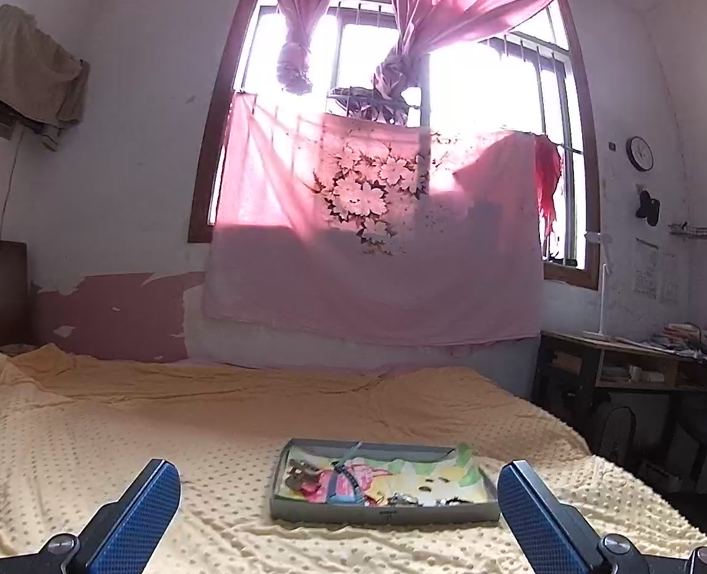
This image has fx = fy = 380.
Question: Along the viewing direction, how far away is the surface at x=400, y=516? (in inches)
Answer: About 17.7 inches.

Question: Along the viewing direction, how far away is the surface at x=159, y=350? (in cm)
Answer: Close to 139.1 centimeters.

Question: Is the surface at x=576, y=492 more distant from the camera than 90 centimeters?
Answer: Nope

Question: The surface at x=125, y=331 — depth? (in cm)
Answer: It's 138.2 centimeters away.

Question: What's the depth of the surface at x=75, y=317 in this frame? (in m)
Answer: It's roughly 1.363 meters from the lens.

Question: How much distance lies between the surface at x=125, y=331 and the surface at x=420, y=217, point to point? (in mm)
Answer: My estimate is 1285 millimeters.

